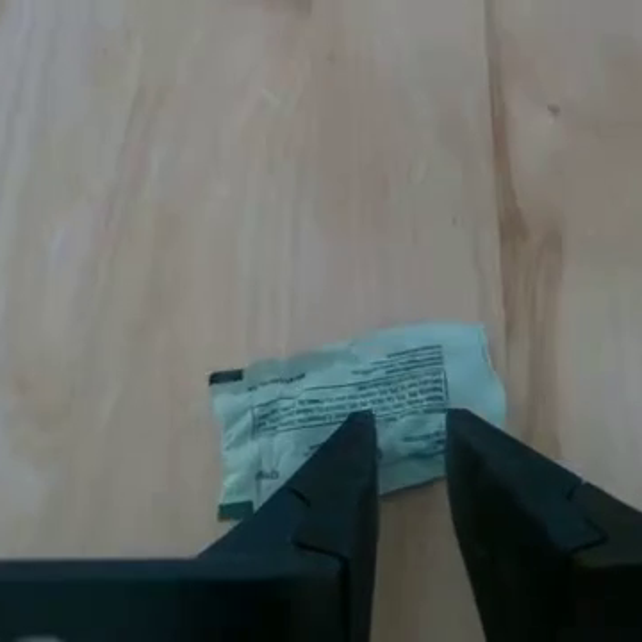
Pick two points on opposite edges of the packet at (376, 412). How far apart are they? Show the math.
True span ≈ 5.7 cm
Edge pixels: (219, 440), (502, 390)
Span in pixels = √((502 − 219)² + (440 − 390)²) = 287 px
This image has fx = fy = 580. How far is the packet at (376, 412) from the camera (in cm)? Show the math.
Distance = focal length × true span ÷ span in pixels = 580 × 5.7 ÷ 287 = 11.5 cm
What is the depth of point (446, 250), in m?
0.129
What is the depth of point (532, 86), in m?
0.143
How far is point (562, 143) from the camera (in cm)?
13.6
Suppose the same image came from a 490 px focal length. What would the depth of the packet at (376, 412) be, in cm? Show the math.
Distance = focal length × true span ÷ span in pixels = 490 × 5.7 ÷ 287 = 9.7 cm
